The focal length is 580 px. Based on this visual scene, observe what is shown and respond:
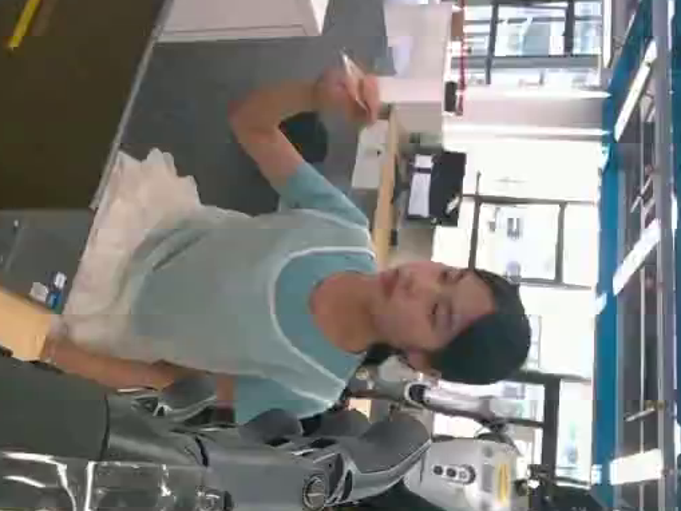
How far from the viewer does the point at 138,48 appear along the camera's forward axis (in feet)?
1.216

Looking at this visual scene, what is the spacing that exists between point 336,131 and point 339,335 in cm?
276.9

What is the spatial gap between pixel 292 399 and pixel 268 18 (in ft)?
1.937

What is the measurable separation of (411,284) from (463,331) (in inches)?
3.91

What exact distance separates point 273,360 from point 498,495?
1260mm

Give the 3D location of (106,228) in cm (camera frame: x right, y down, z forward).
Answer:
(-39.7, -4.6, 95.1)

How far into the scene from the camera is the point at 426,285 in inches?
33.14

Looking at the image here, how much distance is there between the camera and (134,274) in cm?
97.9

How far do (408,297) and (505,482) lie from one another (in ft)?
4.296

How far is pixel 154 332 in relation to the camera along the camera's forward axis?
0.985 meters

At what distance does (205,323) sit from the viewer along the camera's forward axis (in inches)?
37.66

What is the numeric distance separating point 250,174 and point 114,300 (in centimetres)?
245.1

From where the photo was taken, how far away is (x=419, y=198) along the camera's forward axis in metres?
3.286

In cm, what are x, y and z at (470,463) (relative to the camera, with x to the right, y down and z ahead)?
(42.3, 68.7, 191.7)

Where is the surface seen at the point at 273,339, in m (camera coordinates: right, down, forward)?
(-0.111, 0.137, 0.935)

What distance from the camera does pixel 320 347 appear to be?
0.935 m

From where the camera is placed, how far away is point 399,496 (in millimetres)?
1947

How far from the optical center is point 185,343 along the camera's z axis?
0.975 metres
